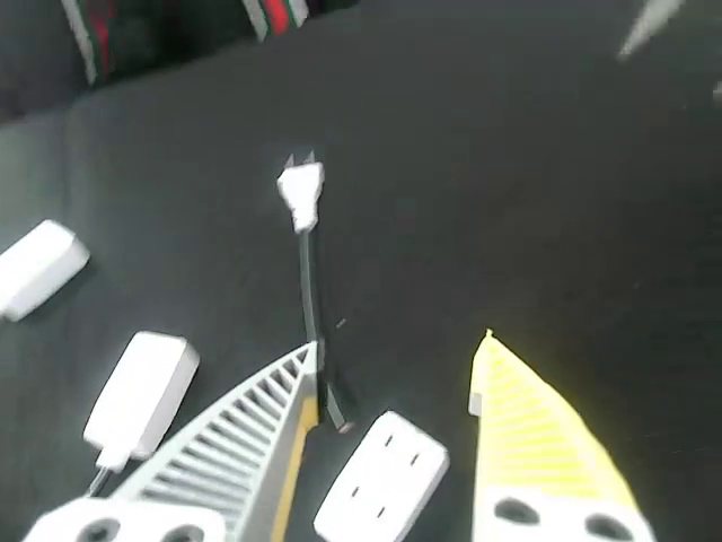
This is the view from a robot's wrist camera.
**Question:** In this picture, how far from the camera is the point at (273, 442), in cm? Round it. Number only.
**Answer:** 9

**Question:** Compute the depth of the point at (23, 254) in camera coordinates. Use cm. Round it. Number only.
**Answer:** 30

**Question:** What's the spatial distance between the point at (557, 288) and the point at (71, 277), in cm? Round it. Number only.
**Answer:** 27

